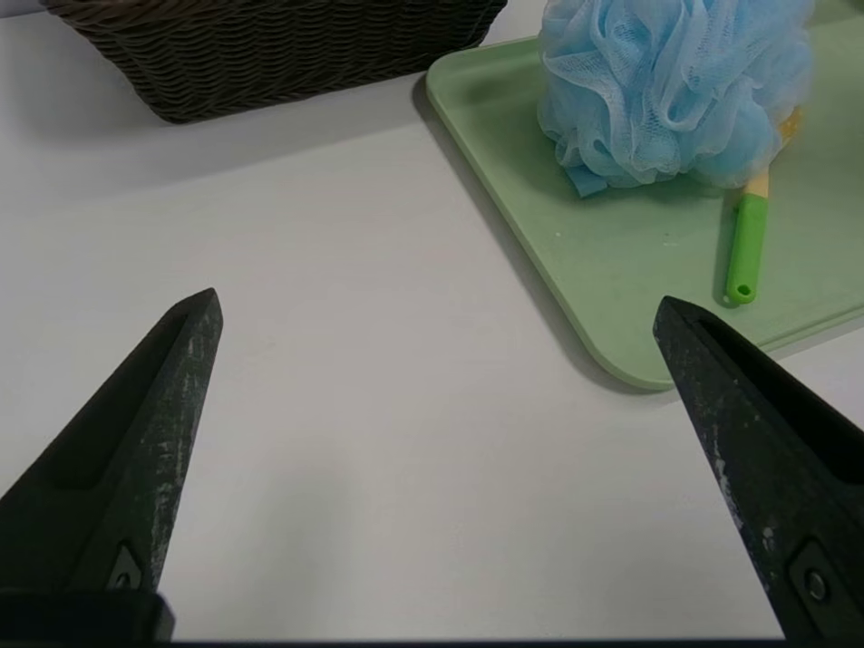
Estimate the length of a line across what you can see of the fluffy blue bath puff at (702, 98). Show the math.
Real size ≈ 13.5 cm
Endpoints: (544, 98), (805, 98)
Apparent size = 805 − 544 = 261 px
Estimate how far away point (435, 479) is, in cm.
25.5
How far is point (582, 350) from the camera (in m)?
0.292
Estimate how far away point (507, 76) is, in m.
0.401
